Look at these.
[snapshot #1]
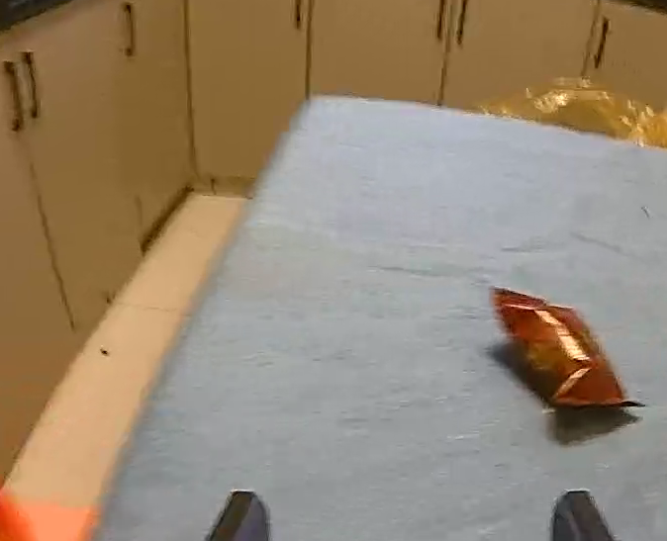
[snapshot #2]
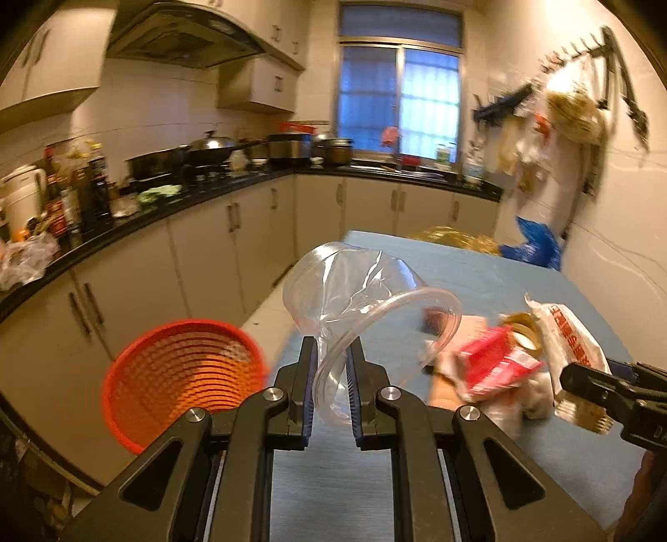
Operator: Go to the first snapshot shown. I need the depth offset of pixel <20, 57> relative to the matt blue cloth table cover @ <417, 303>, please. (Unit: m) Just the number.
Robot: 0.605
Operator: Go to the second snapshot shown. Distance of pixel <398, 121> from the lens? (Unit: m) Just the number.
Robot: 1.896
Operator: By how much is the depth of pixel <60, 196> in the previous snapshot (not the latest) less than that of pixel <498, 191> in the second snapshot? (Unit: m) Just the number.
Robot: 0.261
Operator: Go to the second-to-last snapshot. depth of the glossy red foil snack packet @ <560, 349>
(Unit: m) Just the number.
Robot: 0.253
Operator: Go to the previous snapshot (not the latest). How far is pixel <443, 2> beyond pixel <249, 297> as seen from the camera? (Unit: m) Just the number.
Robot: 1.121
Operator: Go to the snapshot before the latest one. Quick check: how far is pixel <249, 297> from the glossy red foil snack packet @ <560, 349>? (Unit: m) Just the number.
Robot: 0.160
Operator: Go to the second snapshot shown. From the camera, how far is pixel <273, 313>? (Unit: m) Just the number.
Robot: 1.510
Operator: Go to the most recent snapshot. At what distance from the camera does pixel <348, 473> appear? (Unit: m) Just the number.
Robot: 0.165
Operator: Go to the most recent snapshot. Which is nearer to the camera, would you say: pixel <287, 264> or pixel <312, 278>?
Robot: pixel <312, 278>
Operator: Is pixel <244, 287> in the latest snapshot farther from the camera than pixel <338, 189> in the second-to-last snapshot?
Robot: Yes.
